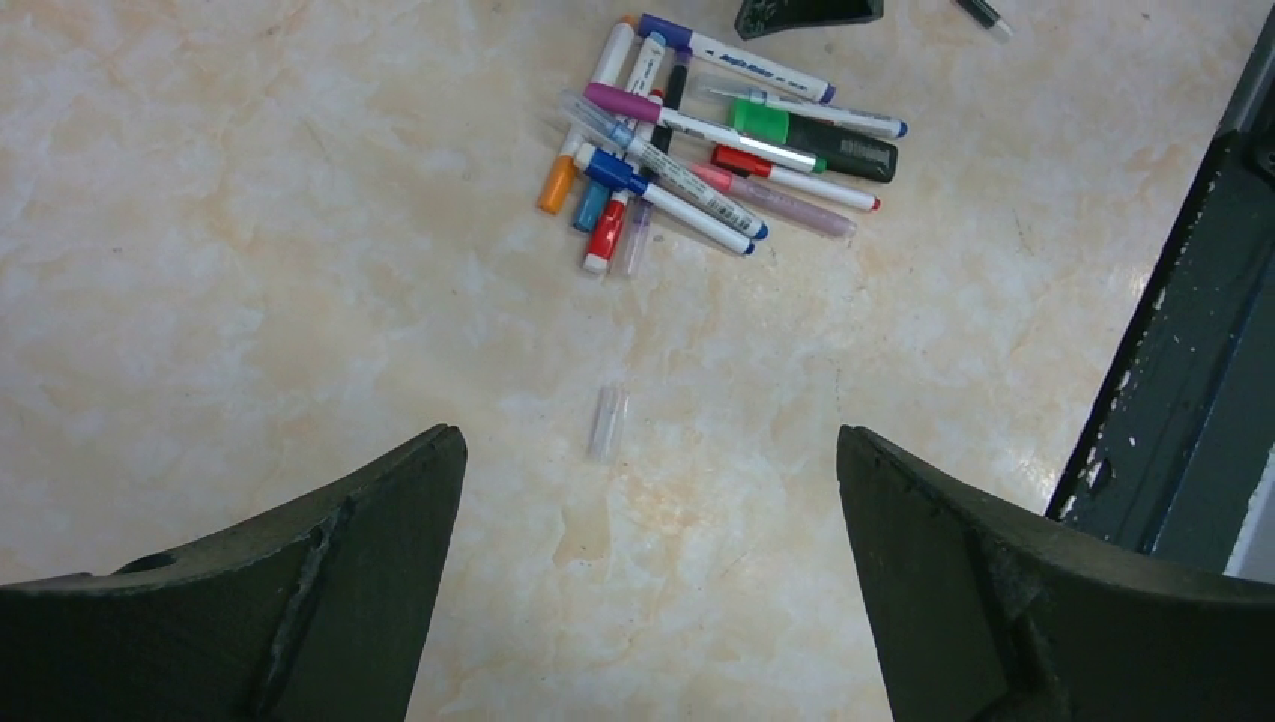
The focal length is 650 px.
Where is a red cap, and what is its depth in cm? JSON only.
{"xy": [732, 158], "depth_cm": 36.7}
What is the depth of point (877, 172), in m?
0.385
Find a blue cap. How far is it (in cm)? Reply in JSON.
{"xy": [596, 196], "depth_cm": 35.0}
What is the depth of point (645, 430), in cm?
35.6
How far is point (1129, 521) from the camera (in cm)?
40.6
